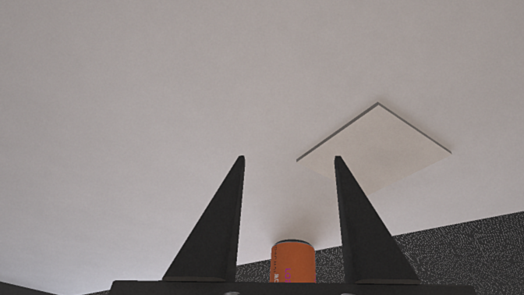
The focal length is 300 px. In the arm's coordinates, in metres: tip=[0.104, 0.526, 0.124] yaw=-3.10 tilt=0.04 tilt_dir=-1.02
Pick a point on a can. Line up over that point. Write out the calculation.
Can: at (292, 262)
Where the gripper would land: (291, 78)
Error right in the picture ≈ 0.002 m
Error up in the picture ≈ -0.241 m
Picture right, in the arm's axes = (cos(yaw), sin(yaw)) = (cos(-3.10), sin(-3.10)) = (-0.999, -0.042)
Picture up, in the arm's axes = (-sin(yaw), cos(yaw)) = (0.042, -0.999)
Move = error right × picture right + error up × picture up = 0.002 × (-0.999, -0.042) + (-0.241) × (0.042, -0.999) = (-0.012, 0.241) m
Target = tip + move = (0.104, 0.526) + (-0.012, 0.241) = (0.092, 0.767) m
Distance to move = √((-0.012)² + 0.241²) = 0.241 m
Lined up before the move (within 0.02 m)? 0.241 ≥ 0.02, so no
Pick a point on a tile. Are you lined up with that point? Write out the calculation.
Tile: at (375, 150)
Where the gripper would land: (291, 78)
Error right in the picture ≈ 0.061 m
Error up in the picture ≈ -0.065 m
Picture right, in the arm's axes = (cos(yaw), sin(yaw)) = (cos(-3.10), sin(-3.10)) = (-0.999, -0.042)
Picture up, in the arm's axes = (-sin(yaw), cos(yaw)) = (0.042, -0.999)
Move = error right × picture right + error up × picture up = 0.061 × (-0.999, -0.042) + (-0.065) × (0.042, -0.999) = (-0.064, 0.062) m
Target = tip + move = (0.104, 0.526) + (-0.064, 0.062) = (0.040, 0.588) m
Distance to move = √((-0.064)² + 0.062²) = 0.089 m
Lined up (within 0.02 m)? 0.089 ≥ 0.02, so no
